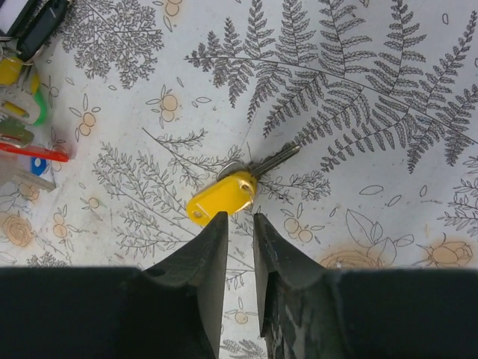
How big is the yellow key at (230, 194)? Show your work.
True span ≈ 4.8 cm
Opposite edges: (190, 218), (256, 180)
Span in the image = √((256 − 190)² + (218 − 180)²) = 76 px
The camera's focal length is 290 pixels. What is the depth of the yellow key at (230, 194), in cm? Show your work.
Distance = focal length × true span / span in the image = 290 × 4.8 / 76 = 18.3 cm
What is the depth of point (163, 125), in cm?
18.2
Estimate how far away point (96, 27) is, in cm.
17.8
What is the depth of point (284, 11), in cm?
15.2
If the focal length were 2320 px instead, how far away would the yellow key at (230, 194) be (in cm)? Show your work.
Distance = focal length × true span / span in the image = 2320 × 4.8 / 76 = 146.5 cm
